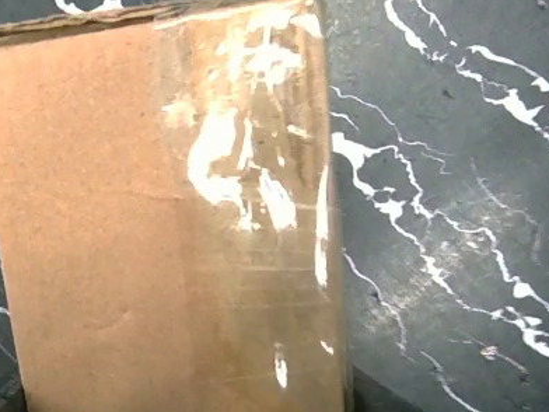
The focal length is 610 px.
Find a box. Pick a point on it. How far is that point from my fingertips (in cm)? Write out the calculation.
Where the fingertips would meet: at (189, 368), depth: about 14.9 cm
Box: at (150, 108), depth: about 9.7 cm
Ahead = object depth - fingertip depth = 9.7 - 14.9 = -5.2 cm
Right of the fingertips: about -0.5 cm
Down from the fingertips: about -4.8 cm
Straight-line distance = sqrt(ahead^2 + right^2 + down^2) = sqrt((-5.2)^2 + (-0.5)^2 + (-4.8)^2) = 7.1 cm
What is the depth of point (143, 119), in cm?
9.8
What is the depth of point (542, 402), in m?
0.282
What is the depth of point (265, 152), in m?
0.096
